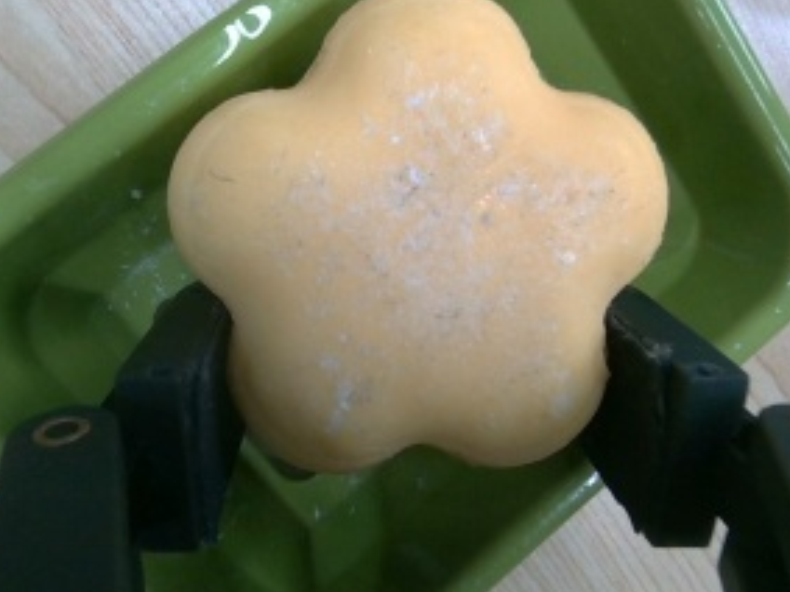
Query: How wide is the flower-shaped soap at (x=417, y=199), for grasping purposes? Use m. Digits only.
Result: 0.049
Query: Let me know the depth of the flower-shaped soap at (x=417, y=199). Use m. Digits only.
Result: 0.055
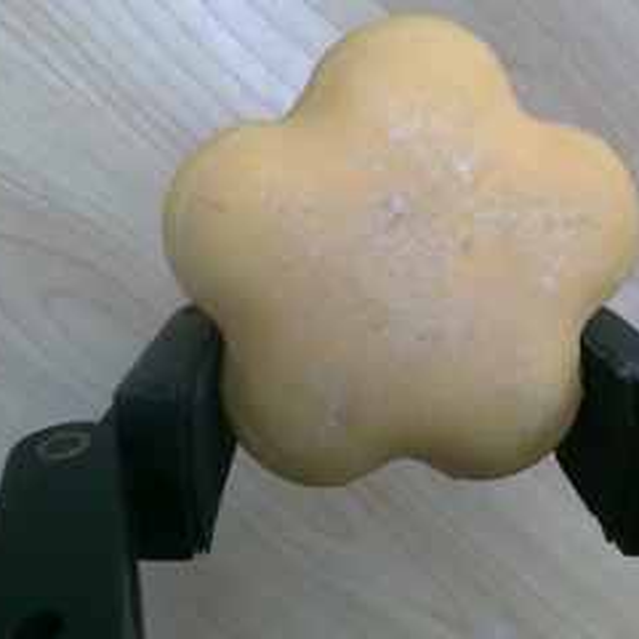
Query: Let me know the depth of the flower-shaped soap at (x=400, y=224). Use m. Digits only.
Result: 0.067
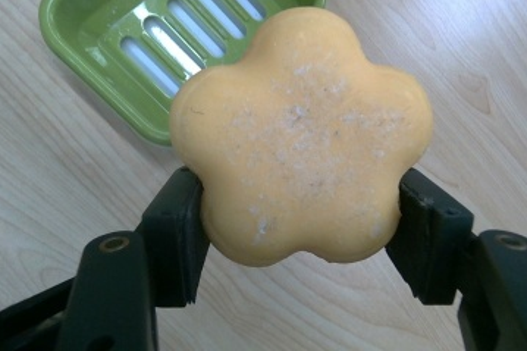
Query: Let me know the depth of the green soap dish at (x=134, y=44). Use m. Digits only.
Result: 0.169
